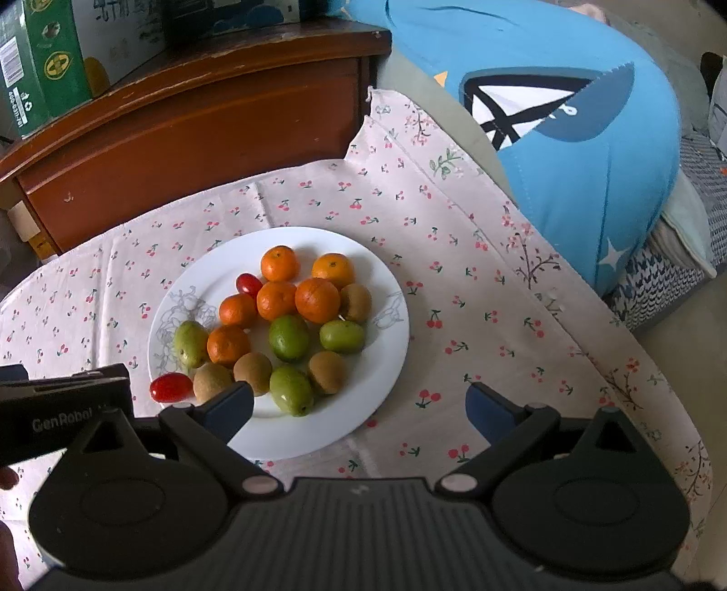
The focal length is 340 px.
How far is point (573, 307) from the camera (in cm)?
19.2
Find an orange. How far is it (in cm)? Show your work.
Position in the image: (316, 296)
Opposite edges: (295, 295), (339, 306)
Size in pixels = sqrt((339 - 295)^2 + (306 - 295)^2) = 45 px
Real size: about 3.2 cm
Depth = focal length * real size / size in pixels = 340 * 3.2 / 45 = 24.2 cm
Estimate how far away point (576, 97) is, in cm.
12.8
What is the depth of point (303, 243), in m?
0.294
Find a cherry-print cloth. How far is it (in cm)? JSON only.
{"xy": [500, 313], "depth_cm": 25.0}
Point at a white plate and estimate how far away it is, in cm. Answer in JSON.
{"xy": [271, 436], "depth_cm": 19.7}
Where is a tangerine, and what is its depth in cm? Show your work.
Position in the image: (276, 296)
Opposite edges: (256, 301), (295, 301)
Size in pixels = 295 - 256 = 39 px
Real size: about 2.8 cm
Depth = focal length * real size / size in pixels = 340 * 2.8 / 39 = 24.4 cm
